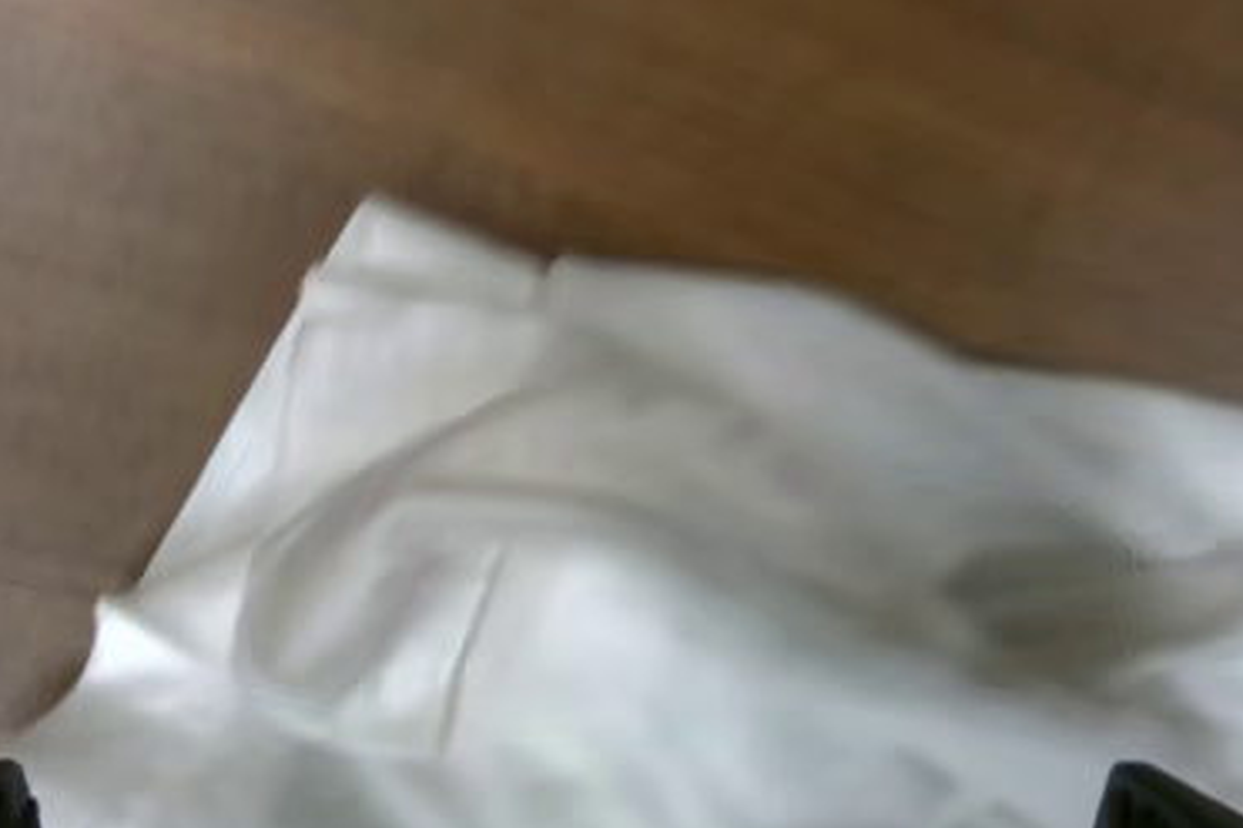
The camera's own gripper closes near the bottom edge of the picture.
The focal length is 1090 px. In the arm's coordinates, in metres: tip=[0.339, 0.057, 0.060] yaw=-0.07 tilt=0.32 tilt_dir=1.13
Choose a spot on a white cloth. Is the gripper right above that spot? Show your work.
White cloth: at (651, 641)
Spot straight below the gripper: (513, 580)
Offset right in the picture ≈ 0.022 m
Offset up in the picture ≈ -0.010 m
Picture right, in the arm's axes = (cos(yaw), sin(yaw)) = (cos(-0.07), sin(-0.07)) = (0.998, -0.070)
Picture up, in the arm's axes = (-sin(yaw), cos(yaw)) = (0.070, 0.998)
Move = offset right × picture right + offset up × picture up = 0.022 × (0.998, -0.070) + (-0.010) × (0.070, 0.998) = (0.021, -0.012) m
Goal = tip + move = (0.339, 0.057) + (0.021, -0.012) = (0.360, 0.045) m
Distance to move = √(0.021² + (-0.012)²) = 0.024 m
Lined up (within 0.02 m)? 0.024 ≥ 0.02, so no
